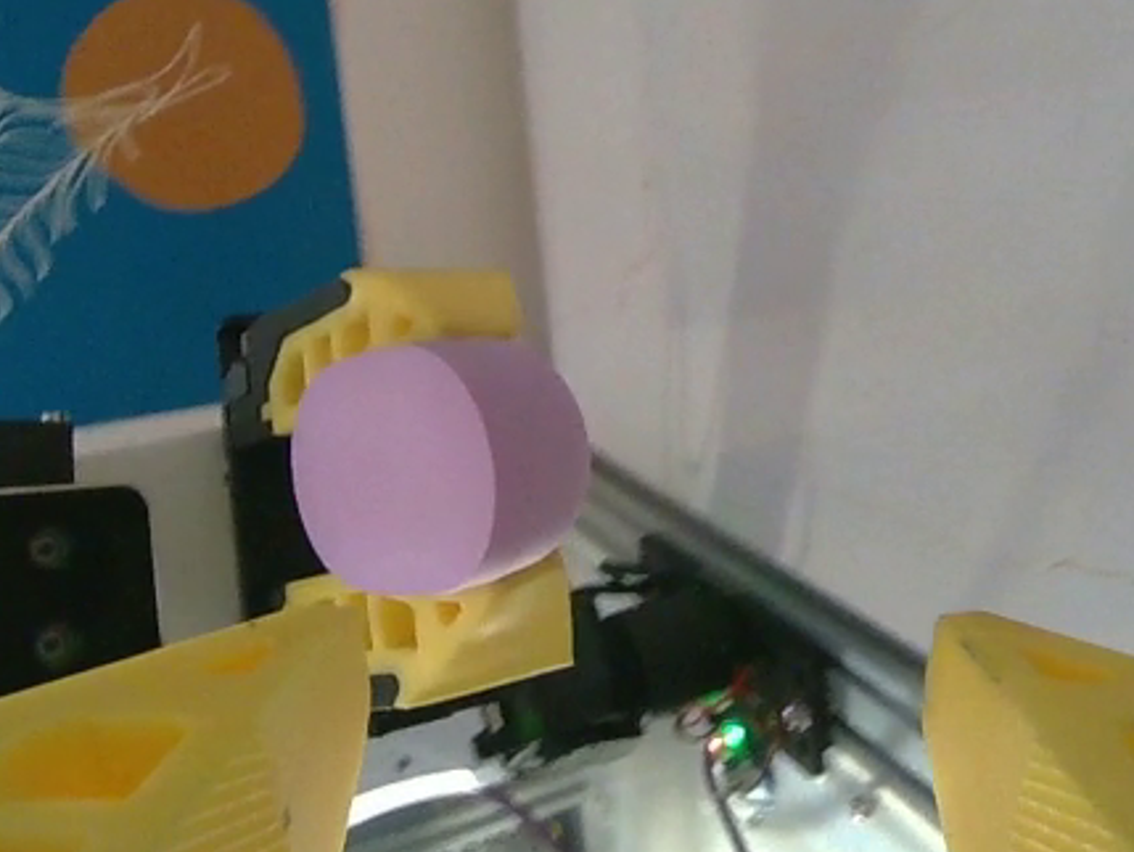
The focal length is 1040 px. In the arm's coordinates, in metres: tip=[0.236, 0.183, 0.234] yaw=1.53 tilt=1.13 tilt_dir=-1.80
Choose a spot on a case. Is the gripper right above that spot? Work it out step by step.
Case: pixel (434, 464)
Going straight down, the gripper lands: right of the image
Offset right in the image ≈ -0.070 m
Offset up in the image ≈ -0.013 m
Image right, in the arm's axes = (cos(yaw), sin(yaw)) = (cos(1.53), sin(1.53)) = (0.041, 0.999)
Image up, in the arm's axes = (-sin(yaw), cos(yaw)) = (-0.999, 0.041)
Move = offset right × image right + offset up × image up = -0.070 × (0.041, 0.999) + (-0.013) × (-0.999, 0.041) = (0.010, -0.070) m
Goal = tip + move = (0.236, 0.183) + (0.010, -0.070) = (0.246, 0.113) m
Distance to move = √(0.010² + (-0.070)²) = 0.071 m
Lined up (within 0.02 m)? 0.071 ≥ 0.02, so no
